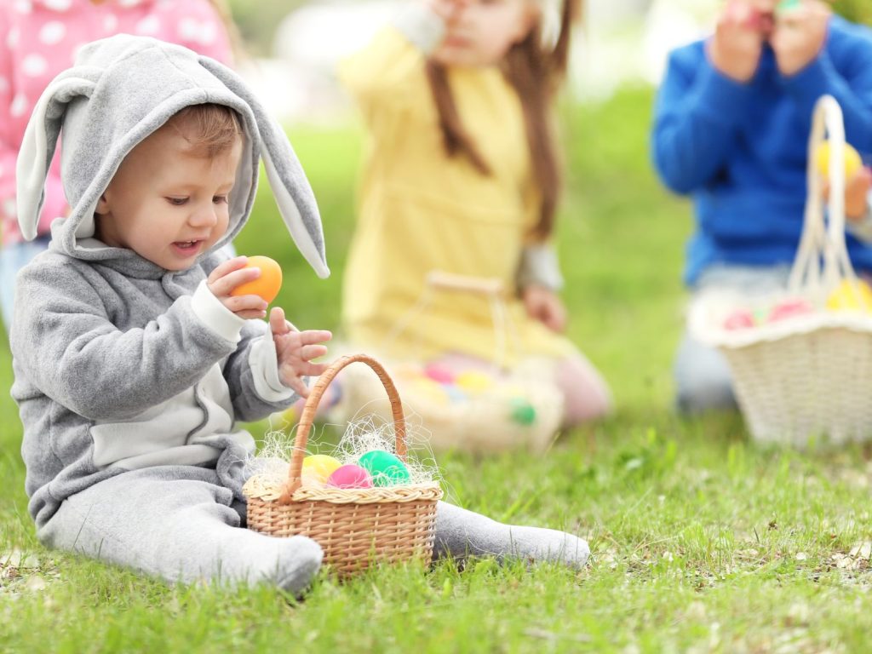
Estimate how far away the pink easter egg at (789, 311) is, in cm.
353.9
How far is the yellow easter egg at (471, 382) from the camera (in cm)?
381.9
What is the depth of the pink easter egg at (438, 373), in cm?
387.1
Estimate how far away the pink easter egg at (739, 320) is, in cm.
364.7
